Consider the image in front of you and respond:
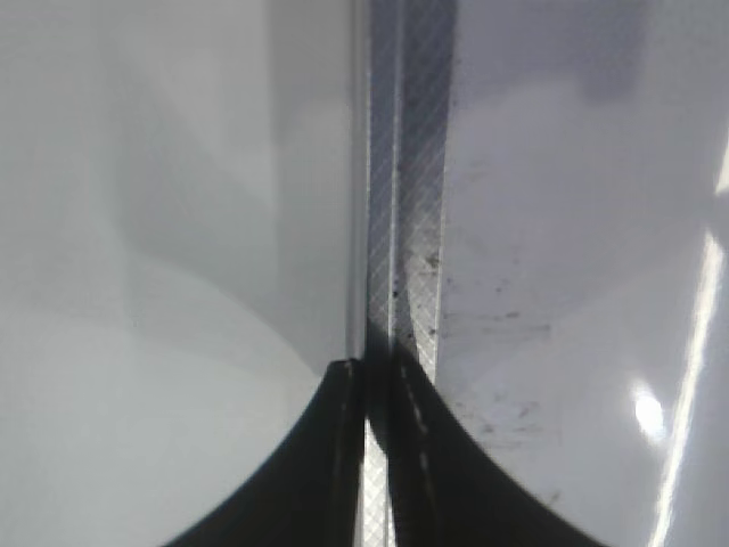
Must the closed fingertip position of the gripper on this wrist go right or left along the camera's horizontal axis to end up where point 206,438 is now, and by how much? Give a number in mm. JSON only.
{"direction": "left", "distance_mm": 36}

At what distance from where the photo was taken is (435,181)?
0.348 feet

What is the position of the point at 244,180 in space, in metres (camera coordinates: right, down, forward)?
(-0.022, -0.014, 0.104)

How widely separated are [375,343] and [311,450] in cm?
3.4

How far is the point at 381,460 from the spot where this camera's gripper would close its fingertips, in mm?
11

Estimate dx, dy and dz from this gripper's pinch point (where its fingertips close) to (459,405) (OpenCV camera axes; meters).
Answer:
(0.018, -0.002, 0.003)

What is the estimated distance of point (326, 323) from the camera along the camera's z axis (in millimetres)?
116

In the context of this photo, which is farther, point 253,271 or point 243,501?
point 253,271

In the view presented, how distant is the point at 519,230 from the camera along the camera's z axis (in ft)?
0.366

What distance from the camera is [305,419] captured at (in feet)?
0.300

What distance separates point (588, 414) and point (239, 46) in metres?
0.107

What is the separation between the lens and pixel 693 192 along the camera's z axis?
0.373 ft

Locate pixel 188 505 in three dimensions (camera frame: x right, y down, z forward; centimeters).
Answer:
(-3.9, 5.6, 12.6)

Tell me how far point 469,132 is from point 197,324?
6.5 cm

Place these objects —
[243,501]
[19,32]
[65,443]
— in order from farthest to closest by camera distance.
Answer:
1. [65,443]
2. [19,32]
3. [243,501]

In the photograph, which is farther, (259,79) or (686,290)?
(686,290)

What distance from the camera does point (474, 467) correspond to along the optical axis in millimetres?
78

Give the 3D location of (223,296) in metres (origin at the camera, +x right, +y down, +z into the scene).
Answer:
(-0.028, 0.008, 0.111)

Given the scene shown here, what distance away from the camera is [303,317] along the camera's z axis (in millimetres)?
114

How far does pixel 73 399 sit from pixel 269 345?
4.0 cm

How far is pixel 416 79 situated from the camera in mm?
100

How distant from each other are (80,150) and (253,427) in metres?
0.065

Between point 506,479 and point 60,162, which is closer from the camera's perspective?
point 506,479

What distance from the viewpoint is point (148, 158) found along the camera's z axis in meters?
0.101

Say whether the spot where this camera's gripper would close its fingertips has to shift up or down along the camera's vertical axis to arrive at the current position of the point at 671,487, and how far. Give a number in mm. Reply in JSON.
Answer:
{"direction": "down", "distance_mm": 22}

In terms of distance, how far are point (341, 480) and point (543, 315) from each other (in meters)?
0.062

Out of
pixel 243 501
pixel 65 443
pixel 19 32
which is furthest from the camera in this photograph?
pixel 65 443
